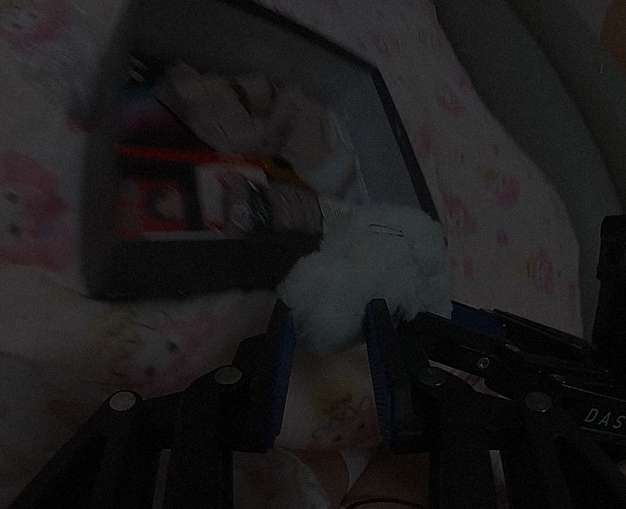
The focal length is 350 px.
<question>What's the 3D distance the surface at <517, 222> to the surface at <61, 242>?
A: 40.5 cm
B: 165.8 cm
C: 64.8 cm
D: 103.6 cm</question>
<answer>C: 64.8 cm</answer>
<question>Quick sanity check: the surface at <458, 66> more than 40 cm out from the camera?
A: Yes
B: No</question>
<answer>A: Yes</answer>
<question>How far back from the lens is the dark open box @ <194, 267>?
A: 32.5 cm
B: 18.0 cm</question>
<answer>B: 18.0 cm</answer>
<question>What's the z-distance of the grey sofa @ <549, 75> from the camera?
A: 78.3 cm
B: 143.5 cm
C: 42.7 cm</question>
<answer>A: 78.3 cm</answer>
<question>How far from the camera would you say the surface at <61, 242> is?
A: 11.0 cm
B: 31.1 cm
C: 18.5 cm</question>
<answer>C: 18.5 cm</answer>
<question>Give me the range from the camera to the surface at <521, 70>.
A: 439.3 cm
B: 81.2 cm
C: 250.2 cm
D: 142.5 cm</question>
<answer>B: 81.2 cm</answer>
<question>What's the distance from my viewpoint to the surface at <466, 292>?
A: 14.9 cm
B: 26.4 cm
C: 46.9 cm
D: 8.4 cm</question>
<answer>C: 46.9 cm</answer>
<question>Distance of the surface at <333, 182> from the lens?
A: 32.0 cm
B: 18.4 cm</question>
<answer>A: 32.0 cm</answer>
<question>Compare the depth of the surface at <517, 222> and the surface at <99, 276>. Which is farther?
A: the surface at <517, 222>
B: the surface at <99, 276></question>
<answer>A: the surface at <517, 222></answer>
